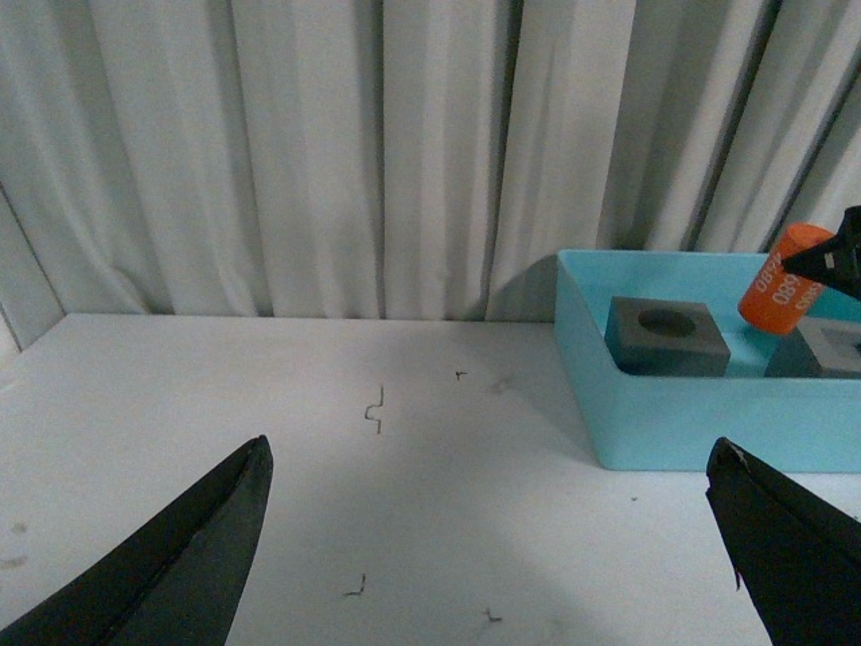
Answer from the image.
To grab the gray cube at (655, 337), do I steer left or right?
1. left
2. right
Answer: 2.
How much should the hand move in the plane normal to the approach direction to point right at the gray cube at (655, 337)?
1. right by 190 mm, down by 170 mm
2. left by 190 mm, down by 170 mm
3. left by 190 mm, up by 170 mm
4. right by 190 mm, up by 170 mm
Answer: 1.
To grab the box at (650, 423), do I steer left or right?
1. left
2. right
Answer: 2.
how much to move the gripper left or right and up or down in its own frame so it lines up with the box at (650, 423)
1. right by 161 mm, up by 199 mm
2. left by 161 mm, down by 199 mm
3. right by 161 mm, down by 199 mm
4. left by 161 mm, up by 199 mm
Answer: 3.
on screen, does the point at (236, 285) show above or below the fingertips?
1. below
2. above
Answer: 2.
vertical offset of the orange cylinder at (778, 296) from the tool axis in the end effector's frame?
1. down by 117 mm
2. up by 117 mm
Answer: 1.
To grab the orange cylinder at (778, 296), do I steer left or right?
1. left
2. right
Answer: 2.
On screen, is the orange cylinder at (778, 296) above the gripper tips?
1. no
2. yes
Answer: 2.
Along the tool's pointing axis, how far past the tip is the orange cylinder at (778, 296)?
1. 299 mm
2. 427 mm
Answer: 1.
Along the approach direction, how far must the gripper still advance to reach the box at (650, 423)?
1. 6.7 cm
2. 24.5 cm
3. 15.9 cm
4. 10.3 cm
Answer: 2.
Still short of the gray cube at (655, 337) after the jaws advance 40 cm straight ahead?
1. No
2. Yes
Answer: 1.
